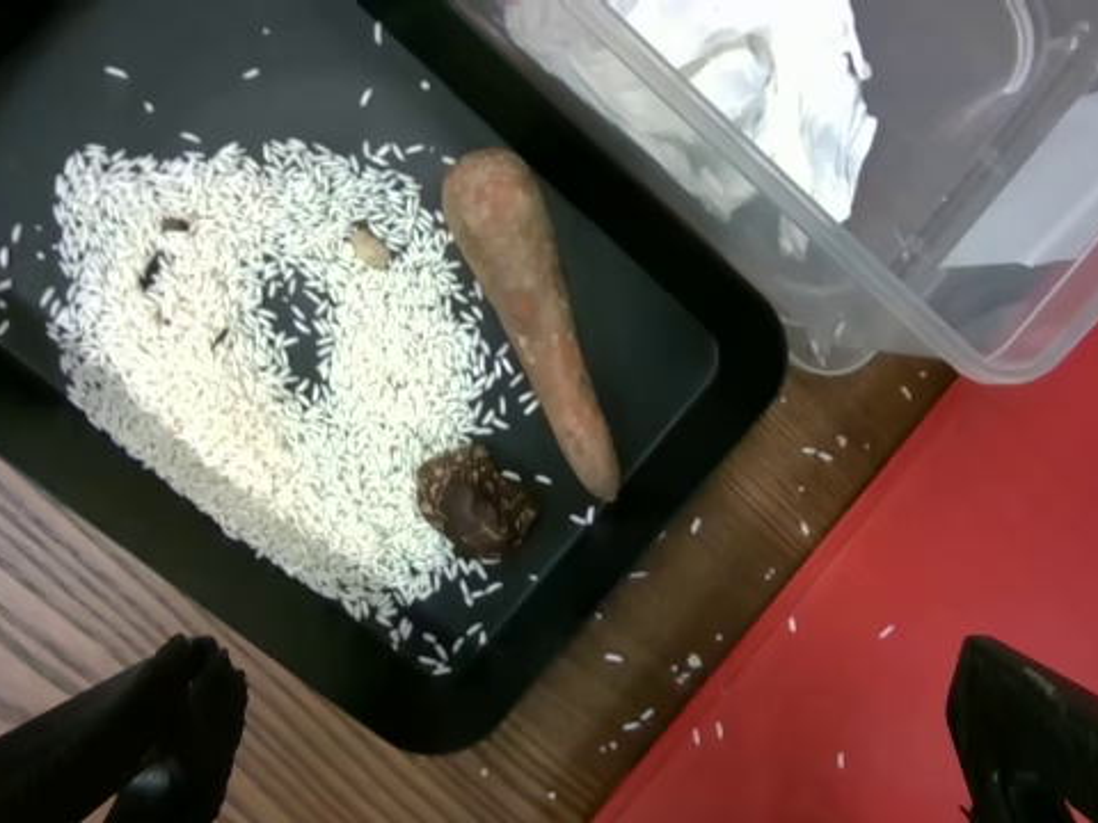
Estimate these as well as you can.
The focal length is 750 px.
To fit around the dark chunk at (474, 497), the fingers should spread 1.1 in.
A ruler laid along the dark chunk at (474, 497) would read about 1.6 in.
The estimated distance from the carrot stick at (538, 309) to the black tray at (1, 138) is 7.2 in.
